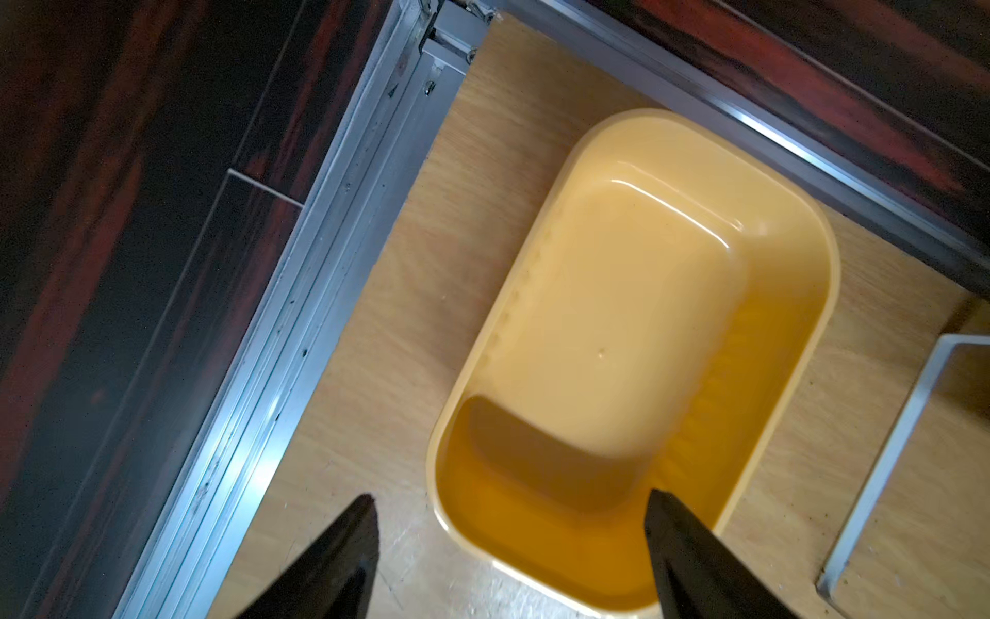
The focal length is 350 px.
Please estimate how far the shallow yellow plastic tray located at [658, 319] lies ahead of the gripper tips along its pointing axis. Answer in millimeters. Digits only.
164
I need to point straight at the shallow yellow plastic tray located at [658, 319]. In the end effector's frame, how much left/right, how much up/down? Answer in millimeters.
right 111, down 31
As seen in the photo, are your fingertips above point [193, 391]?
no
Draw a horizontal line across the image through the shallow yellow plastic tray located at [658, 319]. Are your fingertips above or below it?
below
